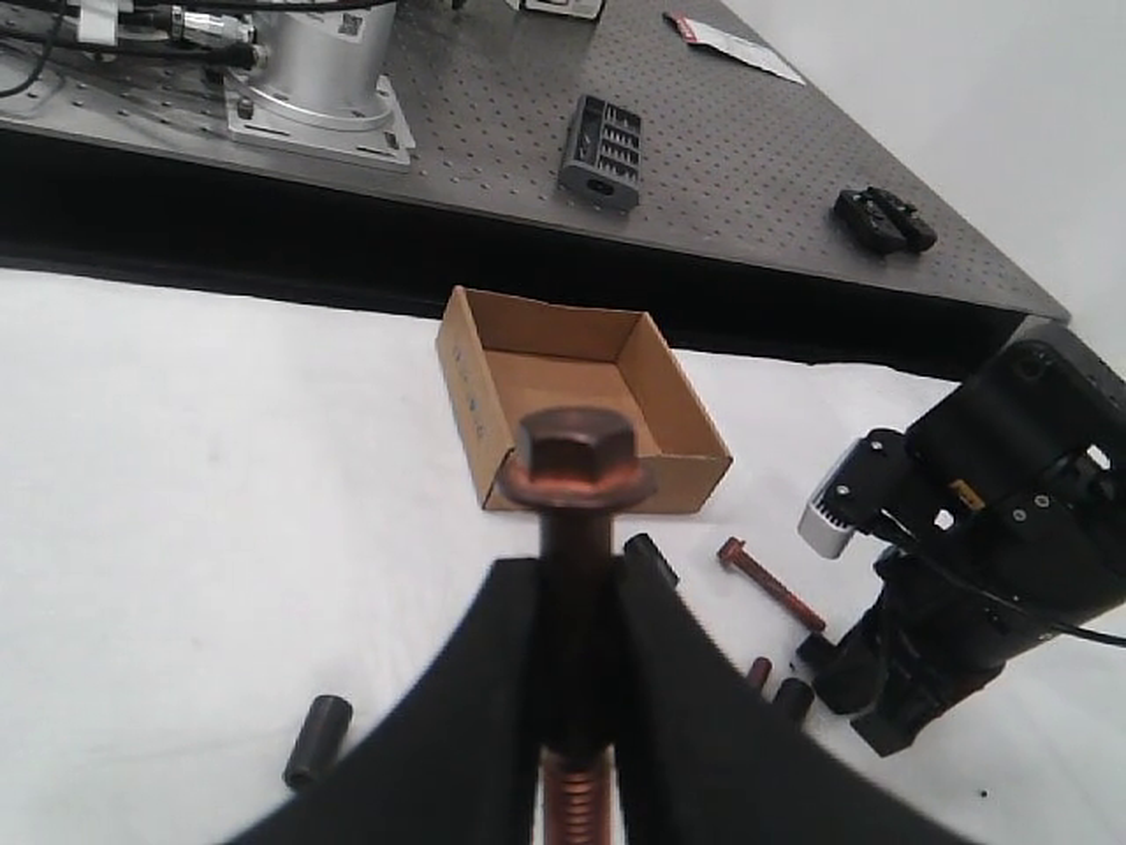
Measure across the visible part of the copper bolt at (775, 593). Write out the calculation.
Real span ≈ 7.1 cm
Edges: (724, 545), (816, 632)
Apparent span = √((816 − 724)² + (632 − 545)²) = 127 px
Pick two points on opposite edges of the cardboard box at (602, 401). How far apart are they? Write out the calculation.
Real span ≈ 16.1 cm
Edges: (451, 397), (700, 405)
Apparent span = √((700 − 451)² + (405 − 397)²) = 249 px
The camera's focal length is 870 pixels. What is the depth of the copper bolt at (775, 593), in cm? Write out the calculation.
Distance from the camera = focal length × real span ÷ apparent span = 870 × 7.1 ÷ 127 = 48.6 cm
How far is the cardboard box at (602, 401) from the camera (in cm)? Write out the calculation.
Distance from the camera = focal length × real span ÷ apparent span = 870 × 16.1 ÷ 249 = 56.3 cm
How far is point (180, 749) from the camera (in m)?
0.339
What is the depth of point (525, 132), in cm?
77.9
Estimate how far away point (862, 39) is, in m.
1.251
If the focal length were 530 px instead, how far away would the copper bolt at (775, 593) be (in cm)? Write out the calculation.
Distance from the camera = focal length × real span ÷ apparent span = 530 × 7.1 ÷ 127 = 29.6 cm
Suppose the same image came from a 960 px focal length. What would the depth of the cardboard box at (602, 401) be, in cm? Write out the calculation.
Distance from the camera = focal length × real span ÷ apparent span = 960 × 16.1 ÷ 249 = 62.1 cm
